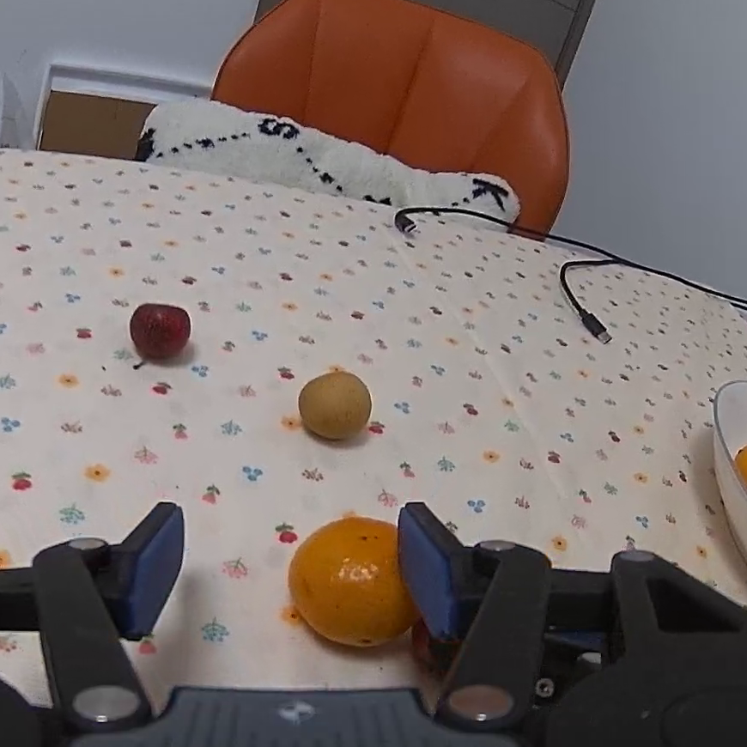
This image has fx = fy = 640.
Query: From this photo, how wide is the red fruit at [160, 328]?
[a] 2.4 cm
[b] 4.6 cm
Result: a
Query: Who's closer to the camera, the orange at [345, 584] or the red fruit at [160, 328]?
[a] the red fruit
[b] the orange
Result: b
